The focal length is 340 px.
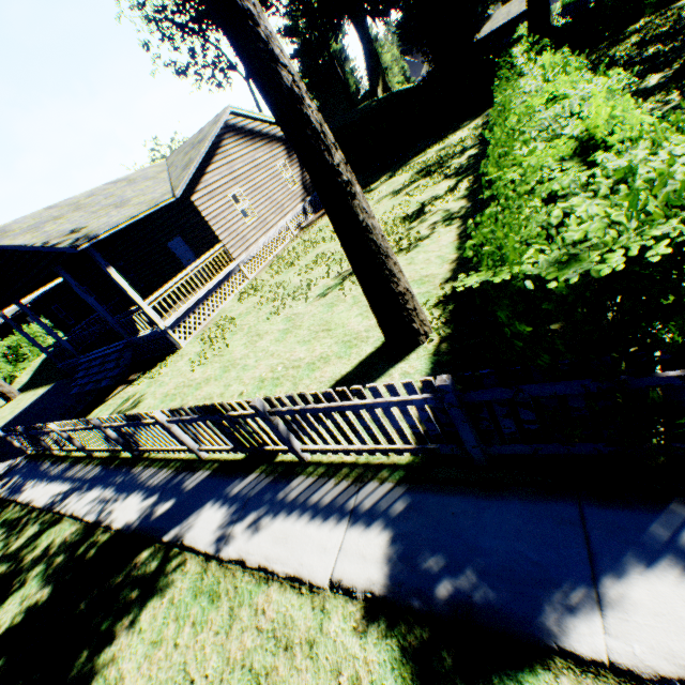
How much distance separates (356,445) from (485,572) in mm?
1922

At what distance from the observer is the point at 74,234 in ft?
36.1

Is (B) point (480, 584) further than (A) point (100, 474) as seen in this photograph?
No

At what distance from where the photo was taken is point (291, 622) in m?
3.29

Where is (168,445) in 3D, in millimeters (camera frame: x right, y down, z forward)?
(-3456, 2052, 6805)

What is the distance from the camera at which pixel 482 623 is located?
8.59 feet

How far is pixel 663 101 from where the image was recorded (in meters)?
8.91

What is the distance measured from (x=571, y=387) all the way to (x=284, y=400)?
301cm

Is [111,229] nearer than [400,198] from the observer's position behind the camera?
Yes

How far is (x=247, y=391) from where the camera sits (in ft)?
25.2

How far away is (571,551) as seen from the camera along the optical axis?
2.69m

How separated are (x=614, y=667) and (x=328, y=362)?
545 cm

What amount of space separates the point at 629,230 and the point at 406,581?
10.5ft

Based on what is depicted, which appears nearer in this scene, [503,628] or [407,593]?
[503,628]

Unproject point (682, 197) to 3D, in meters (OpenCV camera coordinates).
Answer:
(1.94, -0.83, 1.96)

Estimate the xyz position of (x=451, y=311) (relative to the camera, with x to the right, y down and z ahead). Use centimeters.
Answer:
(196, -55, 617)

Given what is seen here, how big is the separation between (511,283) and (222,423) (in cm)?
451

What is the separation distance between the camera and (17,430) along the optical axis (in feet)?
34.2

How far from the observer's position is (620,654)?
218 centimetres

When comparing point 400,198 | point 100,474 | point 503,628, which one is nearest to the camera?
point 503,628

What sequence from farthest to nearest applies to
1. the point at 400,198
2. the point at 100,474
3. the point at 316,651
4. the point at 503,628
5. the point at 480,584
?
1. the point at 400,198
2. the point at 100,474
3. the point at 316,651
4. the point at 480,584
5. the point at 503,628

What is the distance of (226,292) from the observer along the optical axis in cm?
1521

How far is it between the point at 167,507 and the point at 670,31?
78.9 ft
